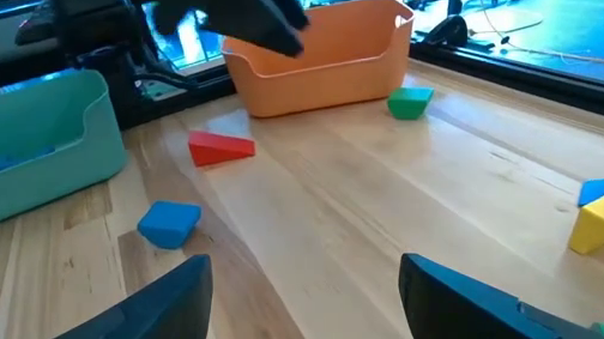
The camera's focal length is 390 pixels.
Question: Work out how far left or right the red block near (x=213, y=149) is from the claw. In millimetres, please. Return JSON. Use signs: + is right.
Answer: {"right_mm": -68}

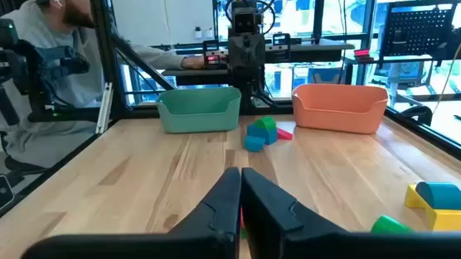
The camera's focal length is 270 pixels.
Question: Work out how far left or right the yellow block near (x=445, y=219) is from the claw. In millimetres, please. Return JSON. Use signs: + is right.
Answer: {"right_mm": 244}

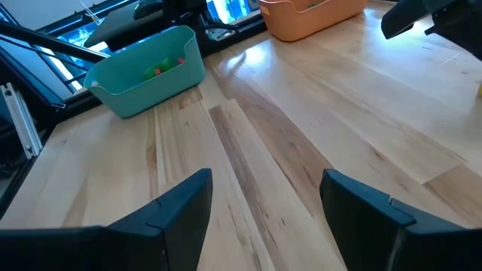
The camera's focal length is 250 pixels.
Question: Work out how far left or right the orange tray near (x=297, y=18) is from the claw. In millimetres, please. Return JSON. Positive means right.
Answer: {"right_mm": 78}

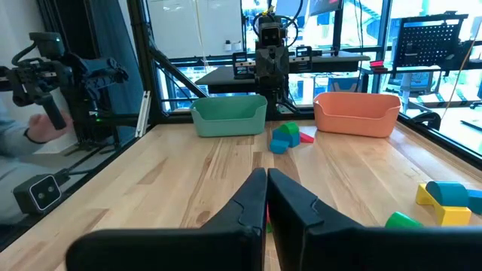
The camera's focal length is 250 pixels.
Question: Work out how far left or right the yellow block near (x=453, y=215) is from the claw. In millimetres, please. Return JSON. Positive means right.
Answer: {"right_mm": 244}

